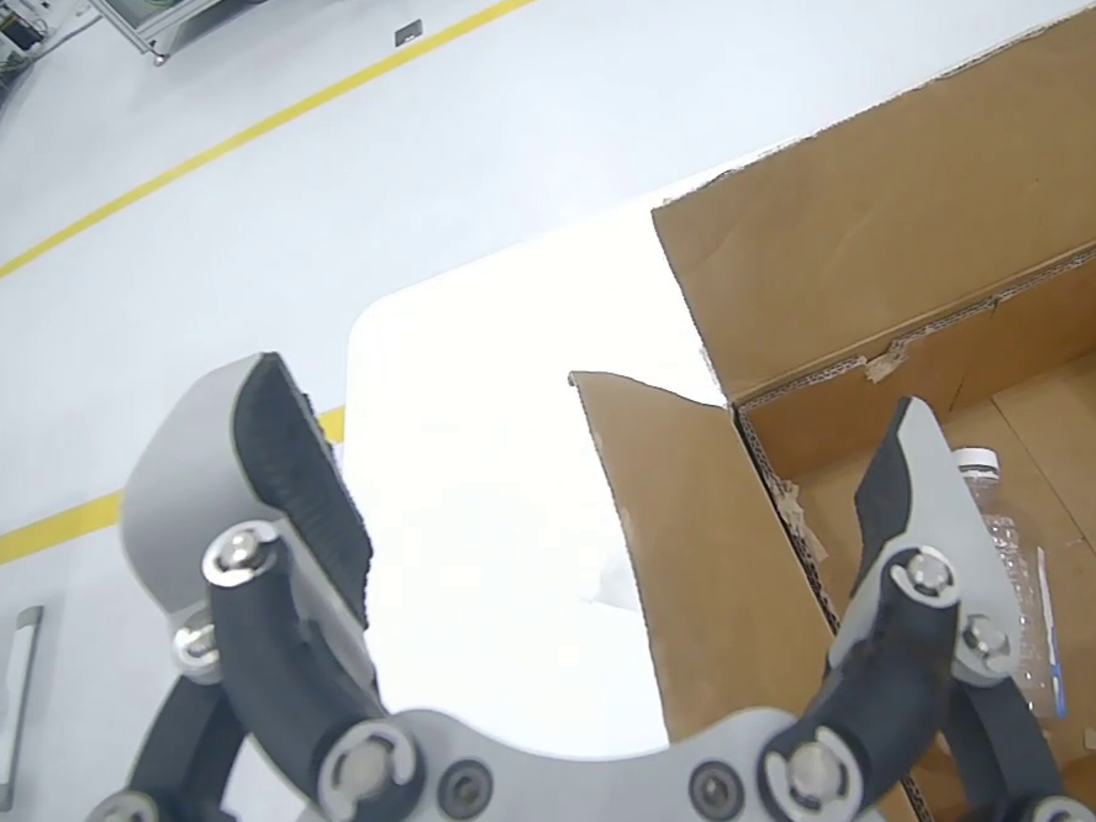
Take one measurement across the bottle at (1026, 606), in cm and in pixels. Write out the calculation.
Actual size ~ 15.9 cm
Edges: (983, 448), (1057, 717)
Size in pixels = sqrt((1057 - 983)**2 + (717 - 448)**2) = 279 px
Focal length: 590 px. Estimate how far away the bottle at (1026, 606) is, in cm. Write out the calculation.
Distance = focal length * actual size / size in pixels = 590 * 15.9 / 279 = 33.6 cm
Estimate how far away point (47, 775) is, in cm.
123.0
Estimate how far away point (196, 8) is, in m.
2.675
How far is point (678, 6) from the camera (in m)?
1.771
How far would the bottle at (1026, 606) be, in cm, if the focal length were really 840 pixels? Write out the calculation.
Distance = focal length * actual size / size in pixels = 840 * 15.9 / 279 = 47.9 cm
